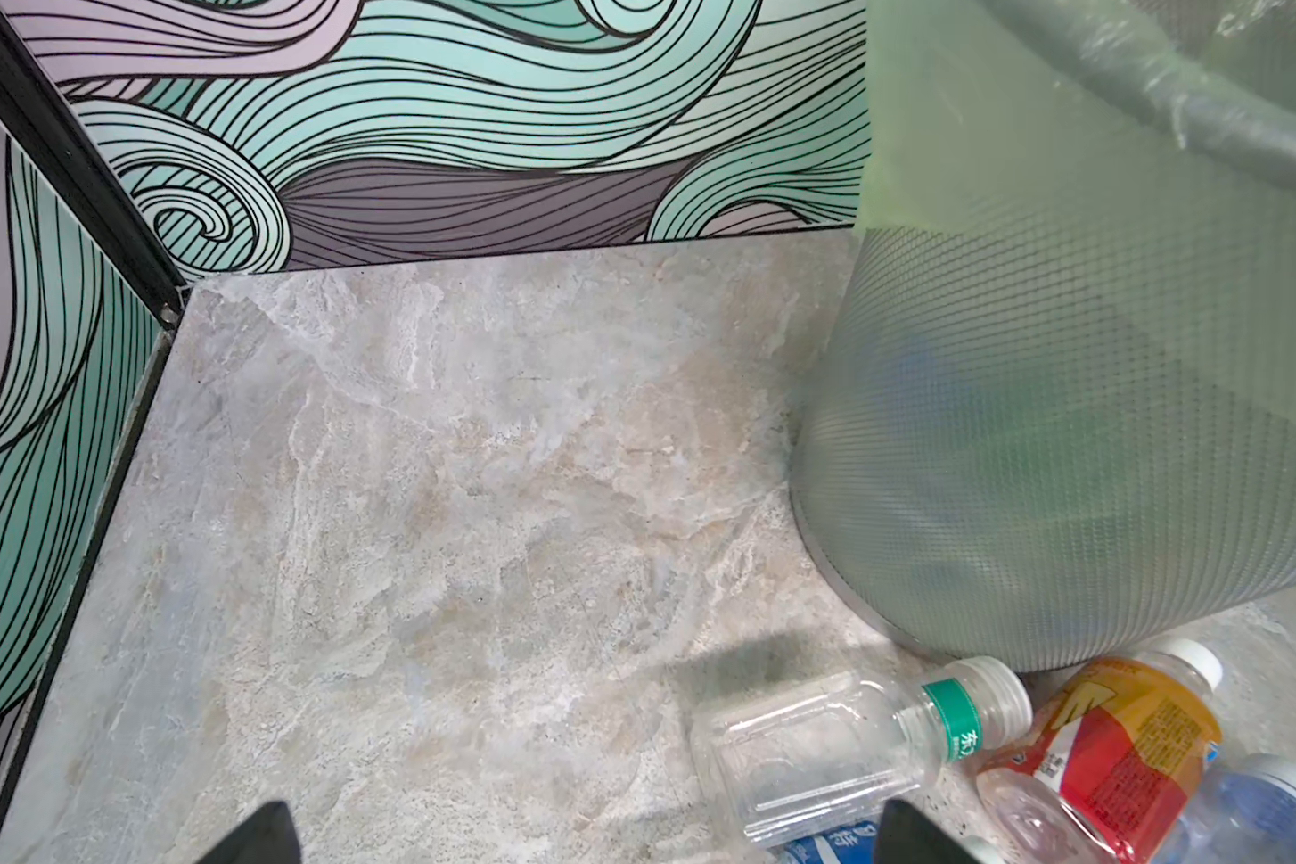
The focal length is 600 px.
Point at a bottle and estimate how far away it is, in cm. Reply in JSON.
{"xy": [922, 726], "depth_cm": 28.4}
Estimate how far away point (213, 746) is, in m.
0.33
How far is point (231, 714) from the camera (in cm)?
33.7
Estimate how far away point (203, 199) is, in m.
0.49
